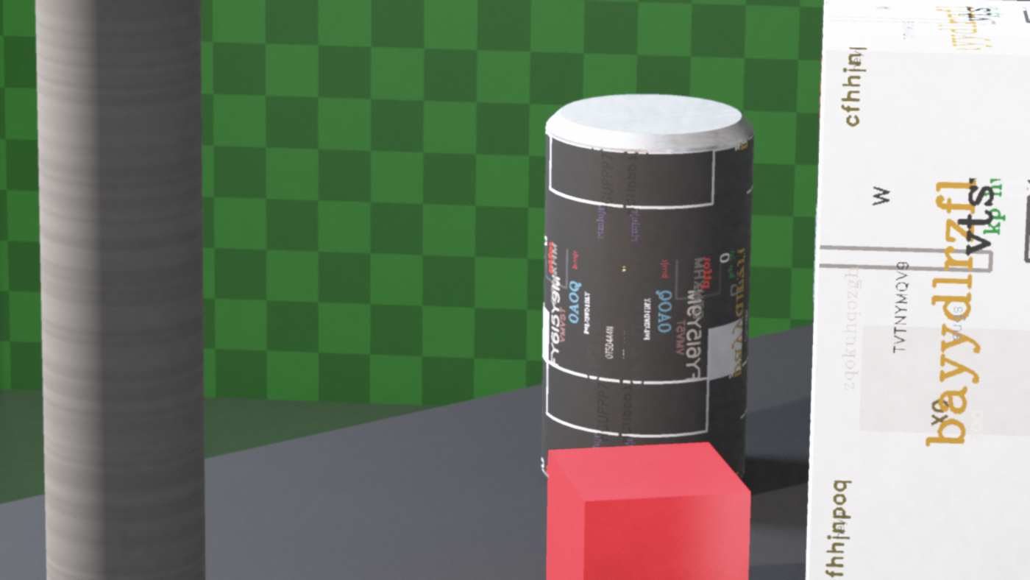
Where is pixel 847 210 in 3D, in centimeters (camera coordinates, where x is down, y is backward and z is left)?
(-2.1, -106.5, -8.8)

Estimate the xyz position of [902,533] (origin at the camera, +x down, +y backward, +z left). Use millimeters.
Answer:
(66, -1087, -105)

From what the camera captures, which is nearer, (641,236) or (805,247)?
(641,236)

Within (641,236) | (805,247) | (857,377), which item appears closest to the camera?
(857,377)

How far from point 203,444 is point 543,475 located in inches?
29.67

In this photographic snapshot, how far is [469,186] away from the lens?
453.3cm

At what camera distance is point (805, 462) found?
133.3 cm

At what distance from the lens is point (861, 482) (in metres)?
1.084

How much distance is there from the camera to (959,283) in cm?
106.8

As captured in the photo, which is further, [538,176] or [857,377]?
[538,176]

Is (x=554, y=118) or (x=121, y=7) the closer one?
(x=121, y=7)

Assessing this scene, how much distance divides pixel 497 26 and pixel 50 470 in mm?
3934

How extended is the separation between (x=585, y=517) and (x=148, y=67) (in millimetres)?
606

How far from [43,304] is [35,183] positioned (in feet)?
13.294

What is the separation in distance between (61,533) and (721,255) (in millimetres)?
720

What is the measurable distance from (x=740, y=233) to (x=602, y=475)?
0.144 m

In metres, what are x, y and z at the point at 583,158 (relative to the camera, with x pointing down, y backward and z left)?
(-0.041, -1.259, -0.021)

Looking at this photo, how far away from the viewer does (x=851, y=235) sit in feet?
3.500

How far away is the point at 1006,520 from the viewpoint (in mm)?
1084

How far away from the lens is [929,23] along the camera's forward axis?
42.74 inches

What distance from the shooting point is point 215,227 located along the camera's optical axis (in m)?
4.572

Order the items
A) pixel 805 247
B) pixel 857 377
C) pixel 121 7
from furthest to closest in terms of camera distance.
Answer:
1. pixel 805 247
2. pixel 857 377
3. pixel 121 7

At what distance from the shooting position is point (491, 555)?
123.8 cm
